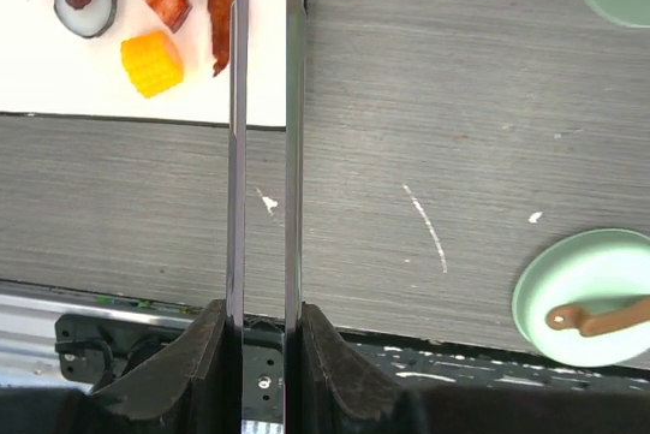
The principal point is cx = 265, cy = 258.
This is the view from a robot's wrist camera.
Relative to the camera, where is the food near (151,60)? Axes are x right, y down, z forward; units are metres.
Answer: -0.066, -0.114, 0.271
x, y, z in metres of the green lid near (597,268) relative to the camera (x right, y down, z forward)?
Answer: 0.228, 0.007, 0.320
